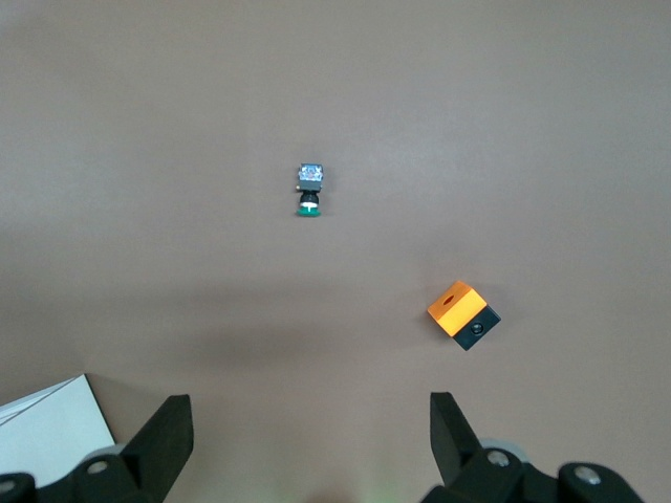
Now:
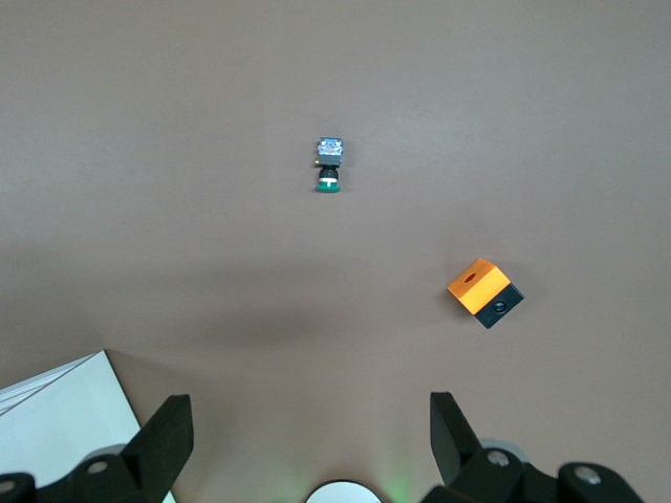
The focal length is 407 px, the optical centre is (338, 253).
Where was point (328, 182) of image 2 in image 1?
[309, 207]
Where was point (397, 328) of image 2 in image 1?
[378, 350]
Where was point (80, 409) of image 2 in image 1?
[56, 435]
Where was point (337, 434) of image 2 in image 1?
[319, 458]
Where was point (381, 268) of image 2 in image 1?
[361, 291]
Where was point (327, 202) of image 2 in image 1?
[308, 226]
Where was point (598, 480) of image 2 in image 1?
on the gripper
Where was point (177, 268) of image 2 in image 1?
[160, 292]
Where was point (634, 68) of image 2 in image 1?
[600, 99]
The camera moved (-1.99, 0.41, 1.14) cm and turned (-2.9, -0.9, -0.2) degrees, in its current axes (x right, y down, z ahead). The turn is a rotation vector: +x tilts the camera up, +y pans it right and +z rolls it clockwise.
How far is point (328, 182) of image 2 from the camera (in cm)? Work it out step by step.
In image 1: (309, 207)
Lens distortion: small
Without the rotation = (309, 207) rotated by (2.9, 0.9, 0.2) degrees = (315, 186)
Parallax in x = 315 - 328 = -13 px
Pixels from centre = 315 - 338 = -23 px
Depth = (focal length × move right - pixels from centre × move ahead) / parallax = (407 × (-1.99) - (-23) × 1.14) / (-13) = (-809.93 - (-26.22)) / (-13) = -783.71 / (-13) = 60.3 cm
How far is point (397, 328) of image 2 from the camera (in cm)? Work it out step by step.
In image 1: (378, 350)
Lens distortion: small
Without the rotation = (378, 350) rotated by (2.9, 0.9, 0.2) degrees = (384, 329)
Parallax in x = 384 - 397 = -13 px
Pixels from centre = 384 - 338 = 46 px
Depth = (focal length × move right - pixels from centre × move ahead) / parallax = (407 × (-1.99) - 46 × 1.14) / (-13) = (-809.93 - 52.44) / (-13) = -862.37 / (-13) = 66.3 cm
